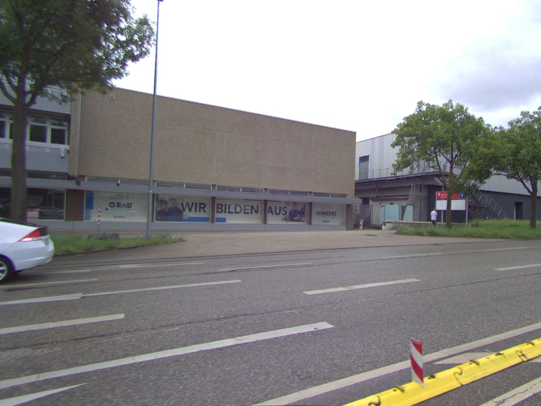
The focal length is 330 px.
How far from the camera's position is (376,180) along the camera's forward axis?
43.5 meters

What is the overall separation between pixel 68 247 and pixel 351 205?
3042 cm

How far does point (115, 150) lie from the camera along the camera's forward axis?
2602cm

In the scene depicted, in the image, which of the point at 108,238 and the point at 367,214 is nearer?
the point at 108,238

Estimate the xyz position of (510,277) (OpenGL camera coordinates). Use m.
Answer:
(5.32, -1.58, -7.02)

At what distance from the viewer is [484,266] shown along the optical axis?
27.7 ft

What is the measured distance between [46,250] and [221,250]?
19.4ft

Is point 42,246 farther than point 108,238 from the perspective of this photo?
No

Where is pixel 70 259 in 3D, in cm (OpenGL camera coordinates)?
(-457, -125, -799)

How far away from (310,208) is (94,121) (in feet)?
64.6

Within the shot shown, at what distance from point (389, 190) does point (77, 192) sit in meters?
34.2

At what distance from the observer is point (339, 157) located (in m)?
34.6

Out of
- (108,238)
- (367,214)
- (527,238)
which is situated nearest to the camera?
(108,238)

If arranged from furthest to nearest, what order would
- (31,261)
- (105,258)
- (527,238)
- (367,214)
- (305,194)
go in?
1. (367,214)
2. (305,194)
3. (527,238)
4. (105,258)
5. (31,261)

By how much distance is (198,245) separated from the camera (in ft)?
45.7

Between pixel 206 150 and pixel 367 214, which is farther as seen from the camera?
pixel 367 214

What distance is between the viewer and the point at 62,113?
2452 cm

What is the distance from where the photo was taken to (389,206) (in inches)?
1438

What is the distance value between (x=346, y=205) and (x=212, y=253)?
2491 centimetres

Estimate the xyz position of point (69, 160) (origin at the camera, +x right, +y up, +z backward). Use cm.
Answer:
(-1359, 275, -2369)

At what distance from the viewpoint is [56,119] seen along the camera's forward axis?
2585 centimetres

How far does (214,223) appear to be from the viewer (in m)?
29.2

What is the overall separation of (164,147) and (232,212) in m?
7.88
